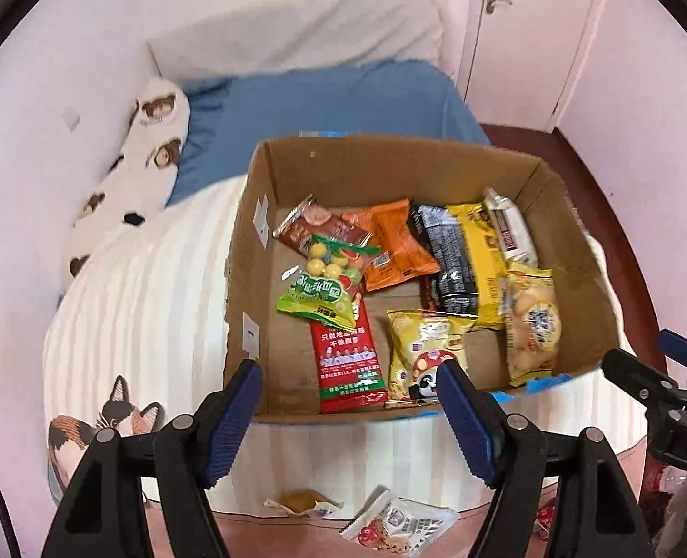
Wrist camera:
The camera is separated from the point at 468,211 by 13.6 in.
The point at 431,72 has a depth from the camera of 47.5 in.
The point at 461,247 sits 11.9 in from the camera.
